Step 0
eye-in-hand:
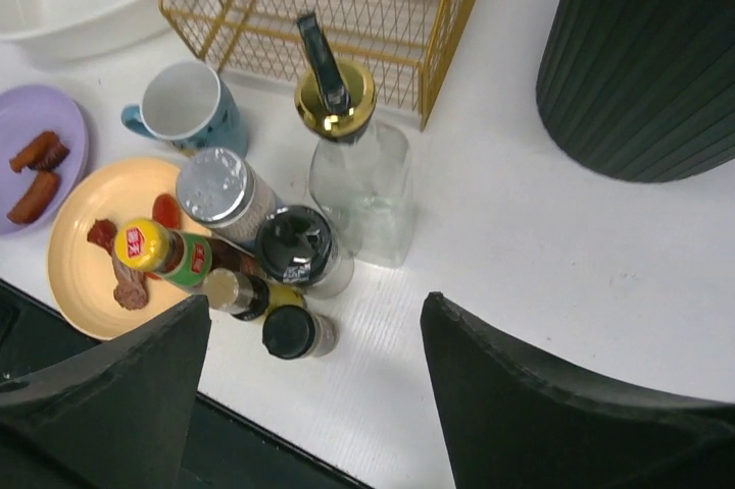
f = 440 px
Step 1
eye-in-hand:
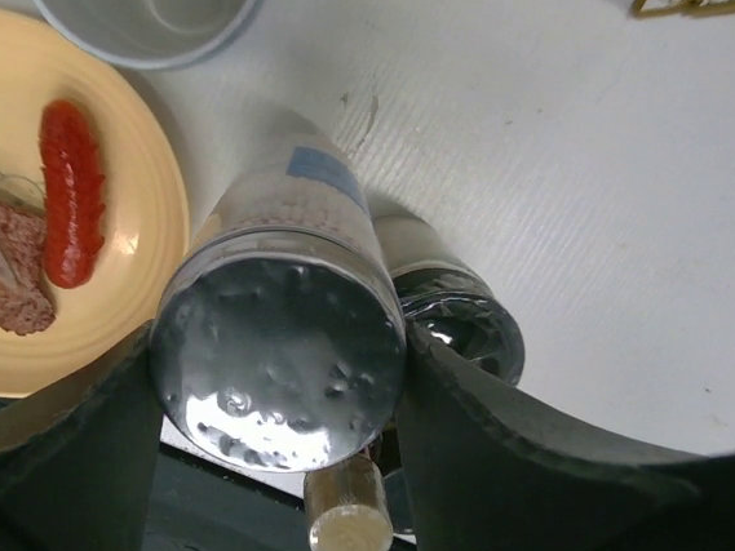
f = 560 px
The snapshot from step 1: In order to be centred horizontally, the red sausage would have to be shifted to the right.
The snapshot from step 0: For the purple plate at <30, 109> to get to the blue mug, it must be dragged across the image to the right.
